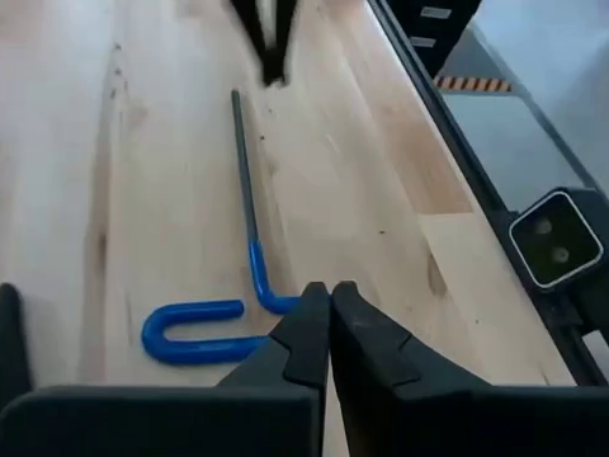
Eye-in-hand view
1. Next: the spot at pixel (390, 103) or the spot at pixel (34, 147), which is closer to the camera?
The spot at pixel (34, 147), I think.
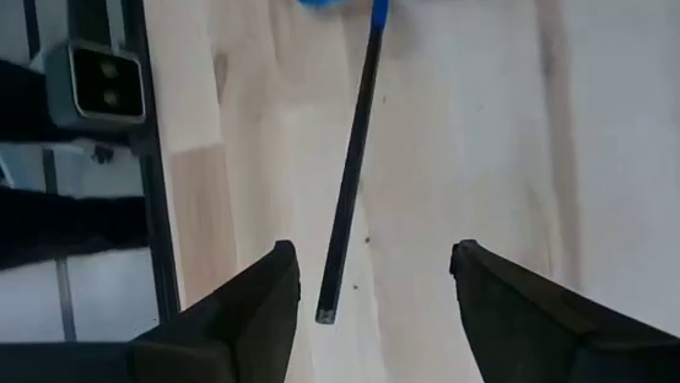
2. Next: the spot at pixel (427, 355) or the spot at pixel (101, 59), which is closer to the camera?
The spot at pixel (427, 355), I think.
